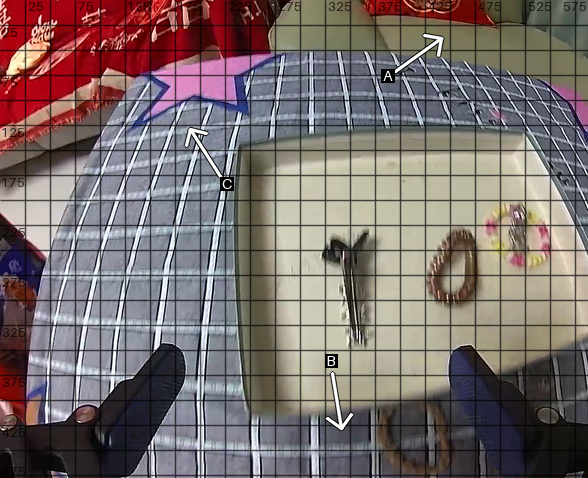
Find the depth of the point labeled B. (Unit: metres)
0.18
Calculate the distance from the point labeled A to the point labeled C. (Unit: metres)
0.69
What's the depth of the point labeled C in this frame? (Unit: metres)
0.33
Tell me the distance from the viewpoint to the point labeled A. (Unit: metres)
0.63
